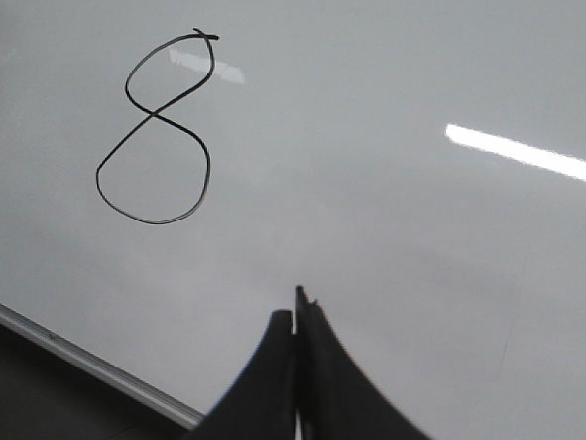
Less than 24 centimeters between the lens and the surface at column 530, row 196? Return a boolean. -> false
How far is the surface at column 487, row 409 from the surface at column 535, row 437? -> roughly 32 millimeters
